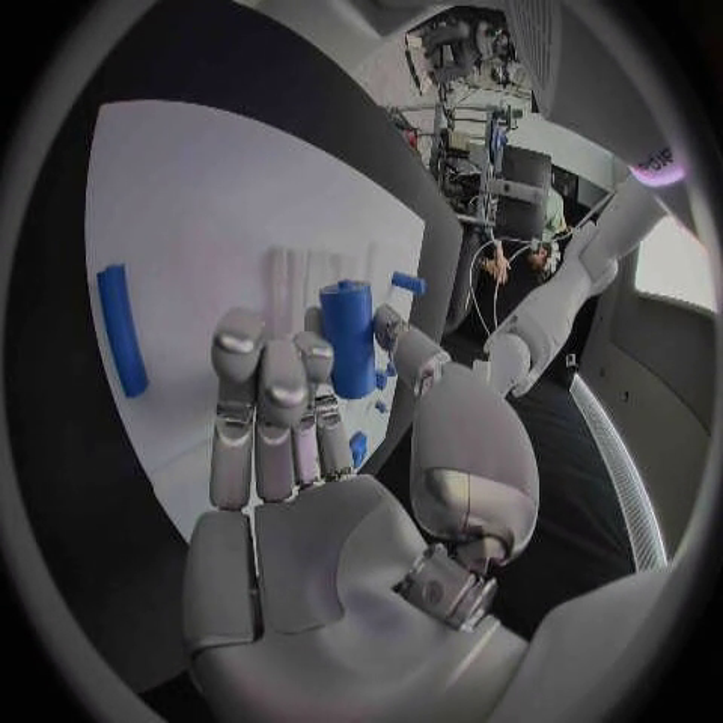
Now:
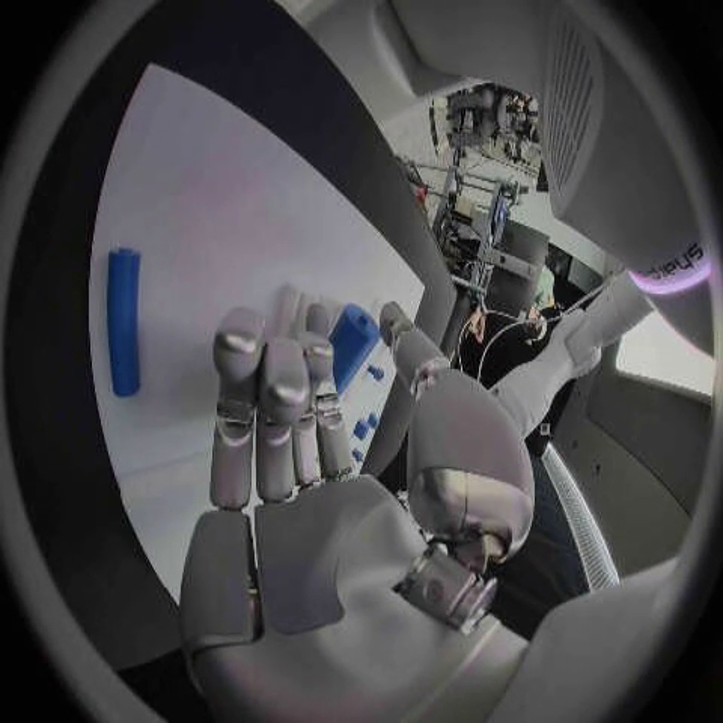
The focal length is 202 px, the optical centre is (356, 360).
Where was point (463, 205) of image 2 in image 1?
[456, 140]
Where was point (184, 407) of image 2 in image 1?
[197, 395]
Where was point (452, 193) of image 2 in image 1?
[444, 130]
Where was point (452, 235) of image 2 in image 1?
[452, 174]
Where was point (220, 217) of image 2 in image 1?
[197, 203]
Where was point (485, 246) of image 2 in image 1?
[487, 177]
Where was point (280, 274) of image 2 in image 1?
[269, 241]
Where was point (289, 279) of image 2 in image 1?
[276, 241]
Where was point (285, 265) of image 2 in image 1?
[272, 231]
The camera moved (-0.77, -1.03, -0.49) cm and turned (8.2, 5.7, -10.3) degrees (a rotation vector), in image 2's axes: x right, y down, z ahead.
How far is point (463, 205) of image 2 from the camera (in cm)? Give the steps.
Same point in image 1: (456, 140)
Lens distortion: too large to triangulate
Estimated depth ≈ 105.0 cm
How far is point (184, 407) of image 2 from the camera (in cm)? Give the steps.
Same point in image 1: (197, 395)
Lens distortion: too large to triangulate
Estimated depth ≈ 9.5 cm
